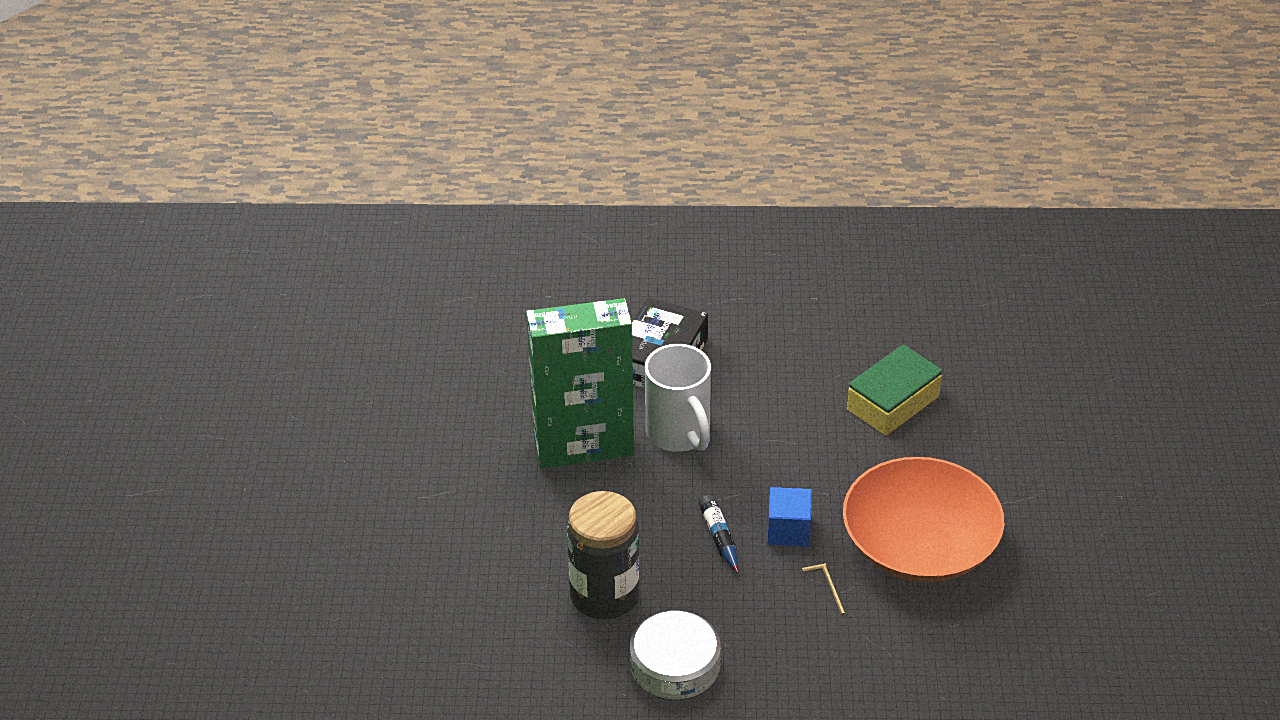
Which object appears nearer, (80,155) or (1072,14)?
(80,155)

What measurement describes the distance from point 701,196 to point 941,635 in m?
1.94

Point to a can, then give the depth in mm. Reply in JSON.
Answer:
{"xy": [675, 655], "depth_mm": 2013}

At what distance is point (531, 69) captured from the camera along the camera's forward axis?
13.808ft

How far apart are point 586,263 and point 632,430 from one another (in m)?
0.31

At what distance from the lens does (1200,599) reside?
6.894 ft

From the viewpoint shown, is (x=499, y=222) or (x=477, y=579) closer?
(x=477, y=579)

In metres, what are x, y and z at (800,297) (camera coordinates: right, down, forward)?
(0.179, -0.070, 2.423)

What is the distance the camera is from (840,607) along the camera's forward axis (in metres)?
2.09

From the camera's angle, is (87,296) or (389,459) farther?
(87,296)

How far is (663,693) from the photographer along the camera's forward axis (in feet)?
6.59

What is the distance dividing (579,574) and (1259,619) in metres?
0.66

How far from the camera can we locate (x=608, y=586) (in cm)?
205.0

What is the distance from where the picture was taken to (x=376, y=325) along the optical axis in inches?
94.34

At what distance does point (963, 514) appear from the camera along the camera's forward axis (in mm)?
2165

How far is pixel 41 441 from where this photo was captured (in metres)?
2.27

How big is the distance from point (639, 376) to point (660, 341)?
0.144 ft

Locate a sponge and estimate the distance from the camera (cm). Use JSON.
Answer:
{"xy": [894, 389], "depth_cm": 225.8}

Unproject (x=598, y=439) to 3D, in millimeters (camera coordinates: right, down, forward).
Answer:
(-43, 81, 2221)
